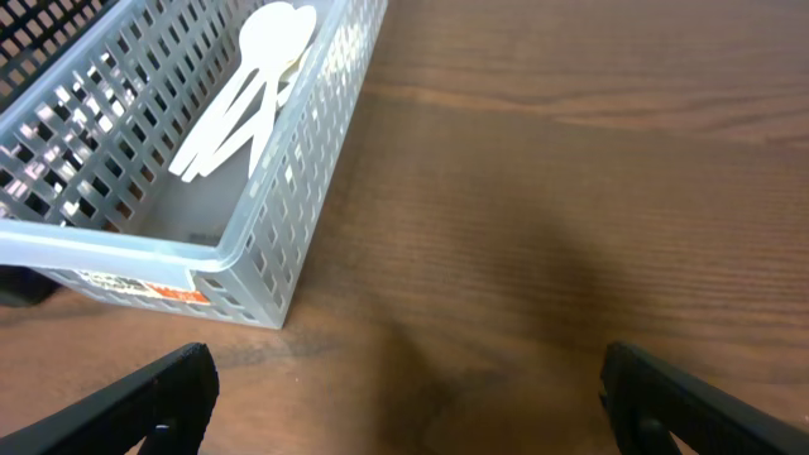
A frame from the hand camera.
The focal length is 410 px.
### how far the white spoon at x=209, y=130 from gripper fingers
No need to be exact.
0.24 meters

